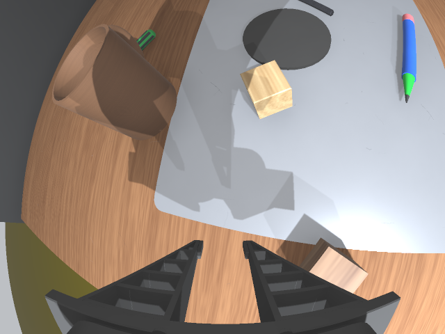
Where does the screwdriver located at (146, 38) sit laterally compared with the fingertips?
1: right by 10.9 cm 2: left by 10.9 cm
2
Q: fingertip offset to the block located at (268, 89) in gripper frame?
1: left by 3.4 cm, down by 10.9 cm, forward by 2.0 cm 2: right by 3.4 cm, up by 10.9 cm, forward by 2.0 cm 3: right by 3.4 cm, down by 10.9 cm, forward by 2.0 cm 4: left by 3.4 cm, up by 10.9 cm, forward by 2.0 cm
2
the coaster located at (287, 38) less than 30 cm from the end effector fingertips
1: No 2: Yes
2
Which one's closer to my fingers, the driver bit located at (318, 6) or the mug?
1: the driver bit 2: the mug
2
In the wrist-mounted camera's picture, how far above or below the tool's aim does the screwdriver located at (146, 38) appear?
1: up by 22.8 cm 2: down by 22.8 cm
1
